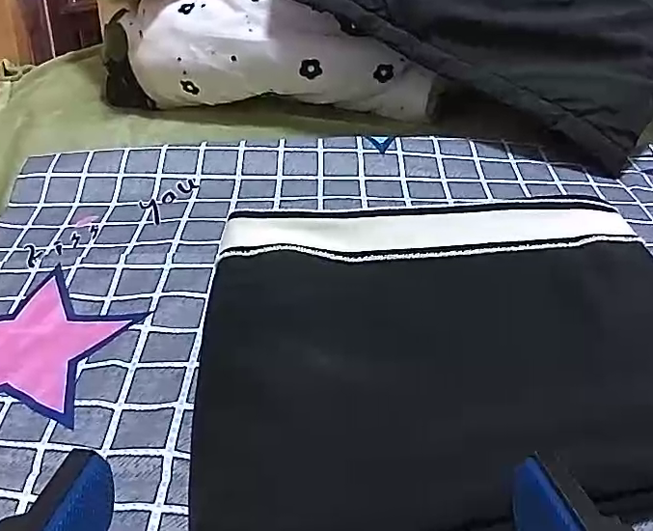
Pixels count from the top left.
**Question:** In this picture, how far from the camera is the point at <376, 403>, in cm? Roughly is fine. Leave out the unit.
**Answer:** 32

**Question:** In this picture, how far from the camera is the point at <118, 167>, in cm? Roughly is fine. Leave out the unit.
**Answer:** 61

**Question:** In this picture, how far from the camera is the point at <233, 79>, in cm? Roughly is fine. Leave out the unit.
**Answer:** 72

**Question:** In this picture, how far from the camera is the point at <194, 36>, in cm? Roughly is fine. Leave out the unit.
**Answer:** 70

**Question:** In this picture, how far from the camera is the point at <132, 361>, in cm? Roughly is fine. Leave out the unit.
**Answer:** 39

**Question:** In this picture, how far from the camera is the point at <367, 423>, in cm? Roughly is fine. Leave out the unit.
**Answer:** 31

